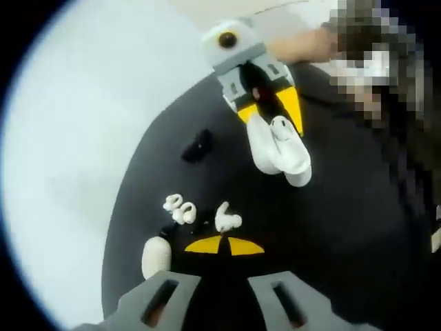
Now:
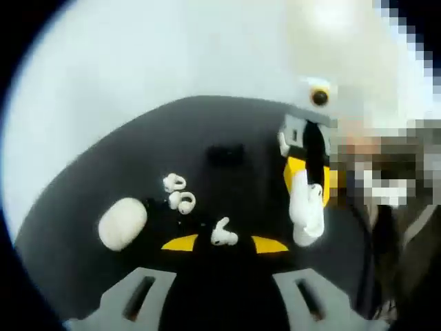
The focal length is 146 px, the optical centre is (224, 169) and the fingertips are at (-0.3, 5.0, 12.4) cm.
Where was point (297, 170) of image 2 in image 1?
[248, 119]
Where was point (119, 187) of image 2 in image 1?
[140, 236]
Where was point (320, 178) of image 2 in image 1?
[278, 108]
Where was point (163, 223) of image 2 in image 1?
[182, 238]
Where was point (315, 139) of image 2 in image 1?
[255, 75]
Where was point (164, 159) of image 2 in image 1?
[157, 188]
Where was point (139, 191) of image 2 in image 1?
[154, 227]
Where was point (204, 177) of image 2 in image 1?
[192, 180]
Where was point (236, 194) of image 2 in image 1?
[222, 176]
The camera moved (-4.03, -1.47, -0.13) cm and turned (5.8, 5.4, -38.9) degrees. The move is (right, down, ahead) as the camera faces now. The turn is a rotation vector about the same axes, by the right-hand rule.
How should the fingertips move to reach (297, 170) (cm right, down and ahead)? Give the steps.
Match in image 1: (248, 119)
Lens distortion: too large to triangulate
Estimated depth ≈ 13.5 cm
Right of the camera ≈ 7.3 cm
Down from the camera ≈ 0.1 cm
Offset = (right, down, depth) − fingertips = (7.3, 0.1, 13.5) − (-0.3, 5.0, 12.4) = (7.6, -4.9, 1.1) cm
If I closed now, would that point be between the fingertips? no
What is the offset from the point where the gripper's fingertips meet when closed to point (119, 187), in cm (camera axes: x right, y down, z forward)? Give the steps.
Match in image 1: (140, 236)
Lens distortion: too large to triangulate
Estimated depth ≈ 17.2 cm
Right of the camera ≈ -15.4 cm
Down from the camera ≈ 2.7 cm
Offset = (right, down, depth) − fingertips = (-15.4, 2.7, 17.2) − (-0.3, 5.0, 12.4) = (-15.1, -2.3, 4.8) cm
If I closed now, would that point be between the fingertips? no
